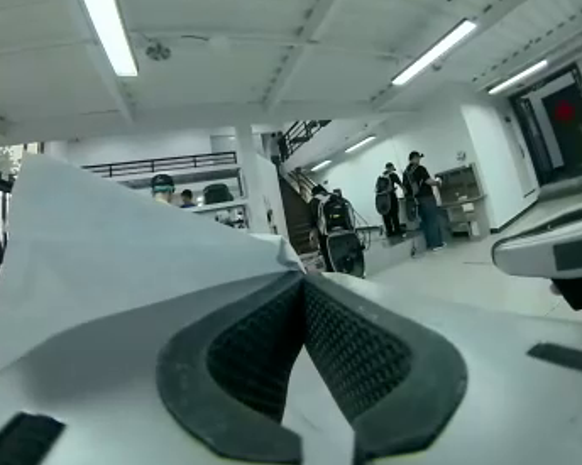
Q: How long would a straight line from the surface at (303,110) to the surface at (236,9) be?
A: Best guess: 2142 mm.
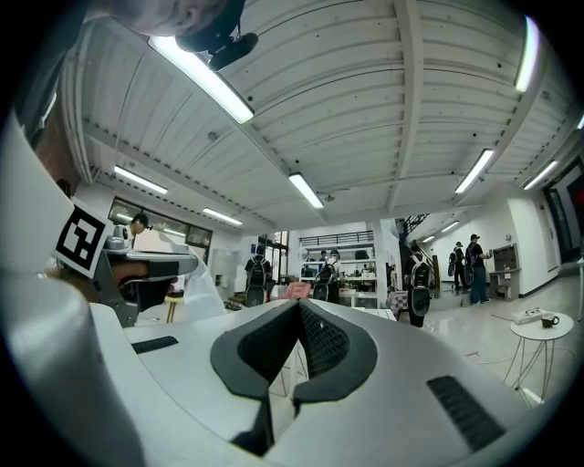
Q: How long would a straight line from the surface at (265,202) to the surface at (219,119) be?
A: Best guess: 2217 mm.
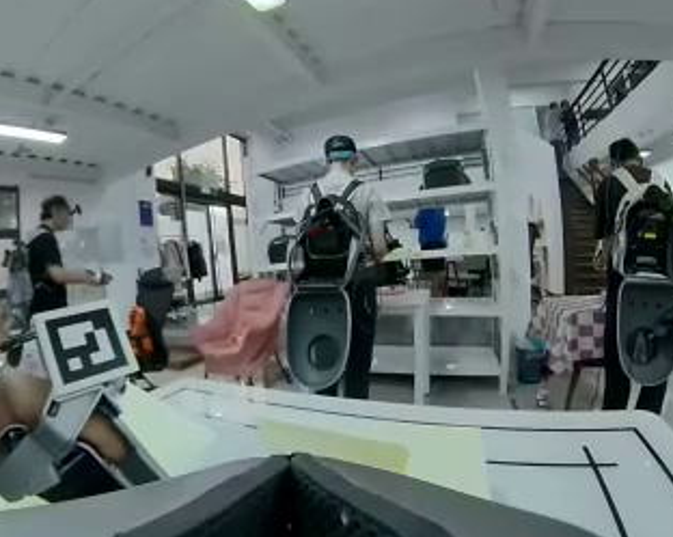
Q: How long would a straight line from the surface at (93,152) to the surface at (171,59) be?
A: Best guess: 2355 mm.
